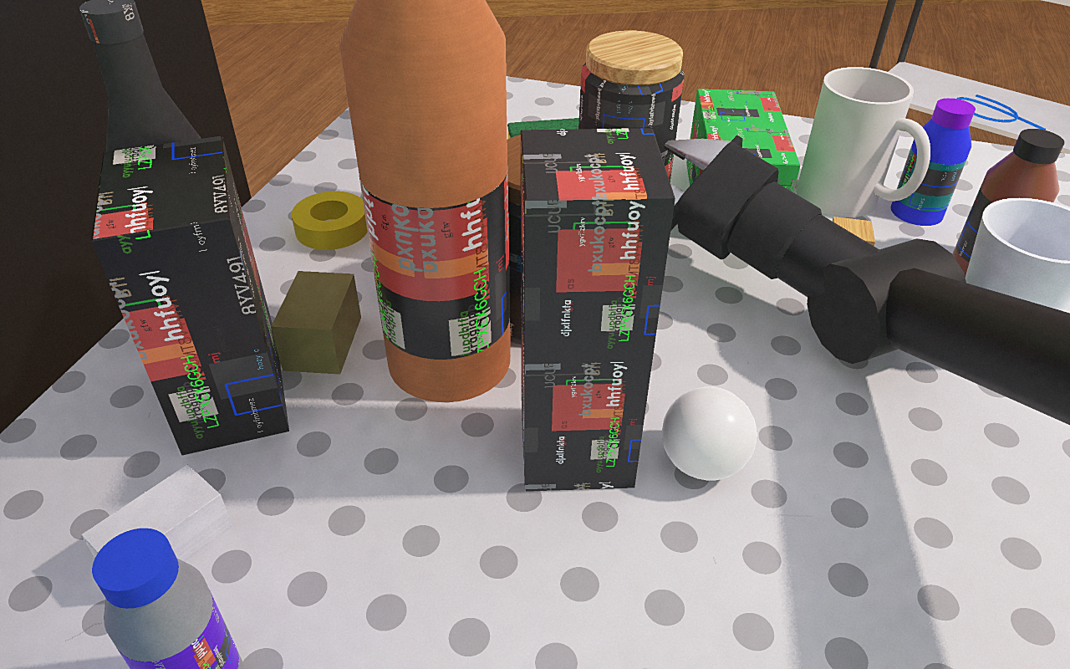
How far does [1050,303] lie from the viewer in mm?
543

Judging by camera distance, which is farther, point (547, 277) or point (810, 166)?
point (810, 166)

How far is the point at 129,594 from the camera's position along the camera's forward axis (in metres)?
0.328

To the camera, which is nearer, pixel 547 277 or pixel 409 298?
pixel 547 277

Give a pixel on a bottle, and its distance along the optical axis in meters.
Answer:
(941, 164), 0.686 meters

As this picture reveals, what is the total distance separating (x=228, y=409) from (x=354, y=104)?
20.6 centimetres

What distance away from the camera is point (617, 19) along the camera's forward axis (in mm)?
3366

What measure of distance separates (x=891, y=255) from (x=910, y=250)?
0.016 meters

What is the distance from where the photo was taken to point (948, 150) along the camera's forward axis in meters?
0.679

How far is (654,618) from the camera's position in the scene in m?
0.439

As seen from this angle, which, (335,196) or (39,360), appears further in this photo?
(39,360)

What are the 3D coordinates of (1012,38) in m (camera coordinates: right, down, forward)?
(1.891, -1.170, 3.245)

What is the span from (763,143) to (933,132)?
0.470ft

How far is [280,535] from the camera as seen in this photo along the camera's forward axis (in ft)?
1.564

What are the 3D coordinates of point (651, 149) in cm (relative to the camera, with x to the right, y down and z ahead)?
(5.7, -9.0, 40.0)

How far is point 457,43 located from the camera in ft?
1.336

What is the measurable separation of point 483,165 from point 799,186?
409 millimetres

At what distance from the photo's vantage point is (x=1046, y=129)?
1.975m
